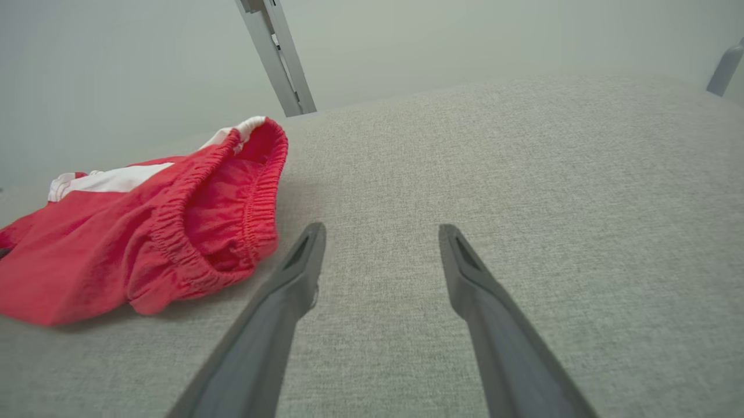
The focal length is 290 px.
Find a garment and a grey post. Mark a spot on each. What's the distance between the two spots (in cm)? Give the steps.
Garment: pixel (157, 238), depth ≈ 14.0 cm
Grey post: pixel (275, 54), depth ≈ 59.1 cm
Gap in the image plane ≈ 34.7 cm
Depth gap = 59.1 - 14.0 = 45.1 cm
Total distance = √(gap in the image plane² + depth gap²) = √(34.7² + 45.1²) = 56.9 cm
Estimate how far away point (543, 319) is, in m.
0.132
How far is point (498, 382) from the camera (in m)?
0.062
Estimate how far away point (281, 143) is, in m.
0.185
